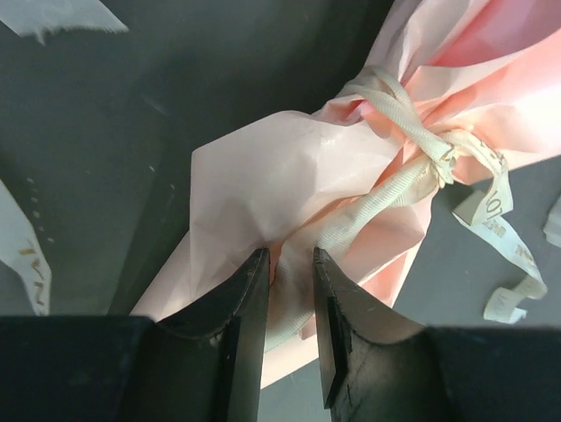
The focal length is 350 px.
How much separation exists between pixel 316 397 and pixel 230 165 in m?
0.255

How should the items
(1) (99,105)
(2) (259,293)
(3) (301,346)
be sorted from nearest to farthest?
(2) (259,293), (1) (99,105), (3) (301,346)

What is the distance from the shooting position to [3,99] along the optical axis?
0.373 feet

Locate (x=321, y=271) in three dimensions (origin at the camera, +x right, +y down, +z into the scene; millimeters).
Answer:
(13, 19, 112)

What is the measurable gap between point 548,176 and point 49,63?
0.390m

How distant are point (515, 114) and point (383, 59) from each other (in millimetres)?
54

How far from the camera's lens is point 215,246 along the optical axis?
13.2 cm

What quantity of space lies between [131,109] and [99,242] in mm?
58

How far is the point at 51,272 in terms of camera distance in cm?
14.5

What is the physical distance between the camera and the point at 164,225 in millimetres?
161

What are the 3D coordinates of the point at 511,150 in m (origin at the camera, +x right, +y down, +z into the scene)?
(0.097, -0.026, 0.144)

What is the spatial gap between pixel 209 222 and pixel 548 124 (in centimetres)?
13.6

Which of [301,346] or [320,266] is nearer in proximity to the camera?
[320,266]

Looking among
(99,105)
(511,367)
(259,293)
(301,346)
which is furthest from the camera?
(301,346)

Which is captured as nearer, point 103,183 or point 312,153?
point 312,153

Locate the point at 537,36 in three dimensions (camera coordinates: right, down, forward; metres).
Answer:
(0.089, -0.060, 0.119)

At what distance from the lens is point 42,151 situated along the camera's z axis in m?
0.125

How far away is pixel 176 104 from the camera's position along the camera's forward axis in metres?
0.140

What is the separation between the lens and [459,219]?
0.903ft

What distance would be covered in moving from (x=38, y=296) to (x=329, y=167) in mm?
131

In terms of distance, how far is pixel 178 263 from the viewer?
16.3 cm

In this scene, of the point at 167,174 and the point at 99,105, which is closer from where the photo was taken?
the point at 99,105

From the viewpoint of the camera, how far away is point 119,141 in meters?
0.136
